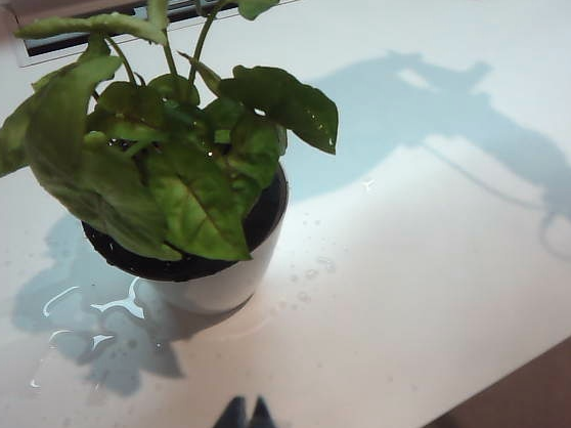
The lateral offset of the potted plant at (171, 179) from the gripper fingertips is 0.05 m to the left.
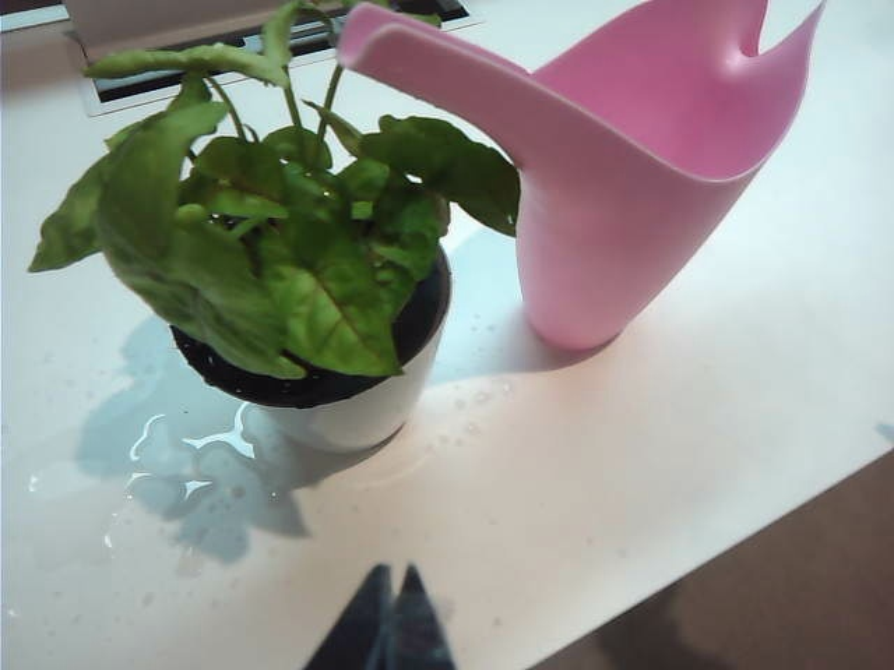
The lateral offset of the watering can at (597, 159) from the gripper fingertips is 0.06 m to the right.
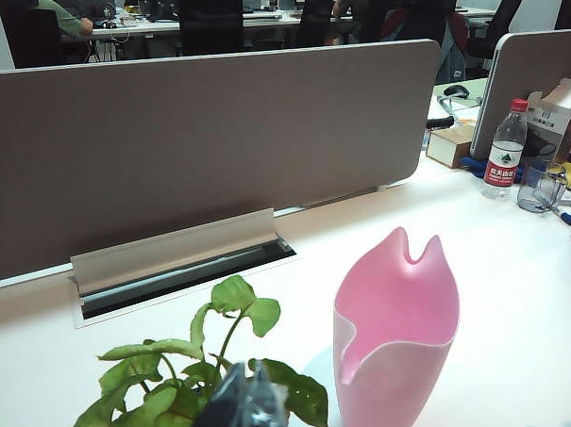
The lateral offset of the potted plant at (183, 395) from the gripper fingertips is 0.07 m to the left.
